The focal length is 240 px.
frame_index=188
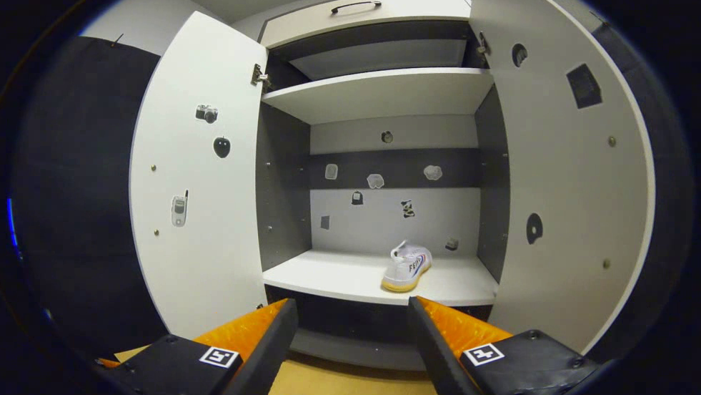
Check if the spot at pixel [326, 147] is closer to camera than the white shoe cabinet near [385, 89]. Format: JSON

{"estimate": false}

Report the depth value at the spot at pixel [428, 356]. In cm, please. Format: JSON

{"estimate_cm": 8.4}

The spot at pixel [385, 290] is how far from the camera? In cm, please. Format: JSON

{"estimate_cm": 39.6}

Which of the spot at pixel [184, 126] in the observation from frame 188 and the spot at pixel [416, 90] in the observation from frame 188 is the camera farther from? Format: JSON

{"estimate": "spot at pixel [416, 90] in the observation from frame 188"}

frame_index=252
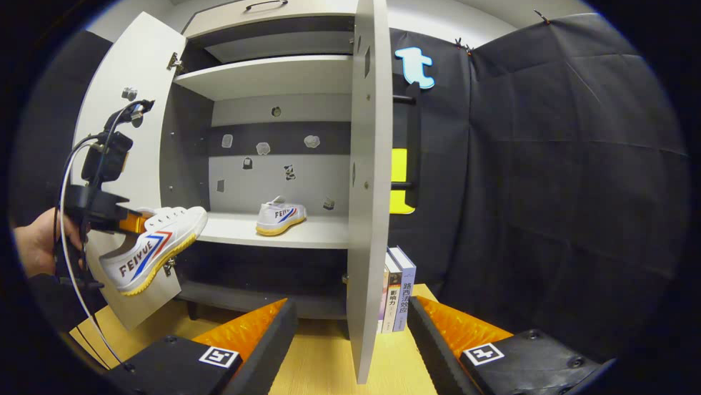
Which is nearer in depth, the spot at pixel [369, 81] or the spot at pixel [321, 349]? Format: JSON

{"estimate": "spot at pixel [369, 81]"}

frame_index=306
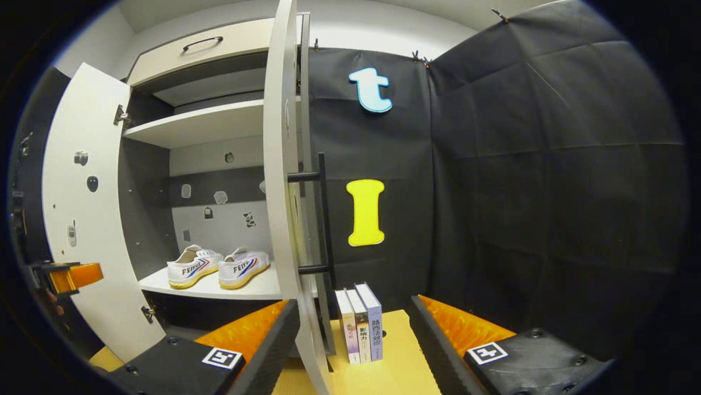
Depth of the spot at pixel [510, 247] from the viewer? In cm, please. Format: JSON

{"estimate_cm": 65.8}

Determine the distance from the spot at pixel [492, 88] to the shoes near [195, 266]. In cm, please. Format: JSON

{"estimate_cm": 116.6}

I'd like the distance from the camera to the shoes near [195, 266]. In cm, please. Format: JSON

{"estimate_cm": 45.2}

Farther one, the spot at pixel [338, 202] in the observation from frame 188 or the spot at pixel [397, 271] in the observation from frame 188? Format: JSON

{"estimate": "spot at pixel [338, 202] in the observation from frame 188"}

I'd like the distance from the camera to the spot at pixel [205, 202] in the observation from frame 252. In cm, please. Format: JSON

{"estimate_cm": 67.0}

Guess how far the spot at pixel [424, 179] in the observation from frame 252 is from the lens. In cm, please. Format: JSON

{"estimate_cm": 97.0}

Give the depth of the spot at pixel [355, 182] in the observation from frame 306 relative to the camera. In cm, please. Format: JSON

{"estimate_cm": 92.3}

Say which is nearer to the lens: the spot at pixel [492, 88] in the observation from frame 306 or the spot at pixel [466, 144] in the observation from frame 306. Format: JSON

{"estimate": "spot at pixel [492, 88] in the observation from frame 306"}

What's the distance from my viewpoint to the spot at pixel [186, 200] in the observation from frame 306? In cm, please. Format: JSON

{"estimate_cm": 62.8}

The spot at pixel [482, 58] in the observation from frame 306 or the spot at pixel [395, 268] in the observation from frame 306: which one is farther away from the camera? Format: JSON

{"estimate": "spot at pixel [395, 268] in the observation from frame 306"}

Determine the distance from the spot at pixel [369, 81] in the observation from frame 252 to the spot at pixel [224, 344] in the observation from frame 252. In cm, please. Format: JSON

{"estimate_cm": 26.5}

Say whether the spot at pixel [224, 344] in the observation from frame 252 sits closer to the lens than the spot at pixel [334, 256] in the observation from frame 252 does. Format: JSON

{"estimate": true}

